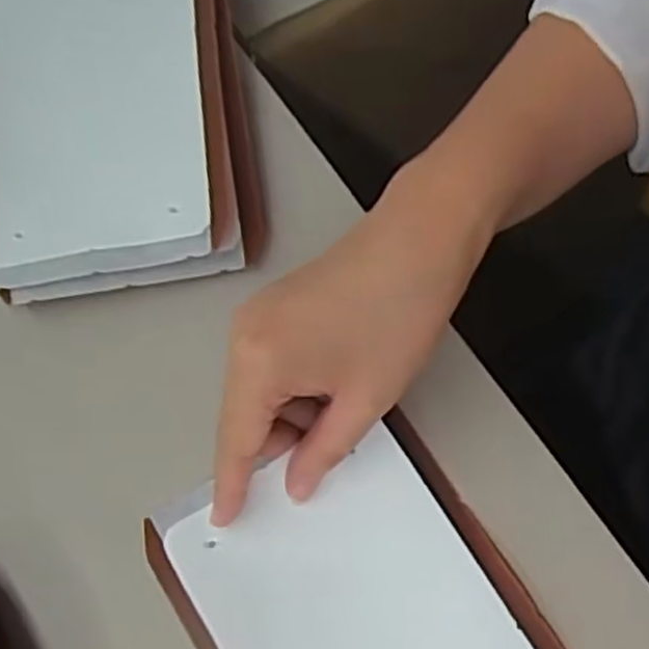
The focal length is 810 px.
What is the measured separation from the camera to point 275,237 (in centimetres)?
40.9

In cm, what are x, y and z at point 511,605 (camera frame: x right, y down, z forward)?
(7.9, 11.9, 32.2)

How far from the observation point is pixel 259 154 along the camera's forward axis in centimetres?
42.5

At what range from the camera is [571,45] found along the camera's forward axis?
351mm

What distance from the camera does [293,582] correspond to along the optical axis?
34.1cm

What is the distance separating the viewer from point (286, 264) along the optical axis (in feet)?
1.33

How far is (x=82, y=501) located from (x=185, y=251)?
125mm

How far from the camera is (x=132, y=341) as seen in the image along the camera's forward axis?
39.5 cm

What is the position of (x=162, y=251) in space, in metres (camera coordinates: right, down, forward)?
(-0.073, -0.030, 0.392)

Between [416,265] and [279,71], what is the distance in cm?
23.5

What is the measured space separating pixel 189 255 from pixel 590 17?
0.659ft

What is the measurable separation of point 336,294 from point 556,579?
0.500 feet

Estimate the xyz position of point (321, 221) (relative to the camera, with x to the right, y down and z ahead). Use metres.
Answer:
(0.000, -0.048, 0.415)

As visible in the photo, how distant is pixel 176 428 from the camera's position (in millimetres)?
387

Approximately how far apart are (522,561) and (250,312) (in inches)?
6.08

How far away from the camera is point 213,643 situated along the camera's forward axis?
337 millimetres

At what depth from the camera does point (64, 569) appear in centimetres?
36.4
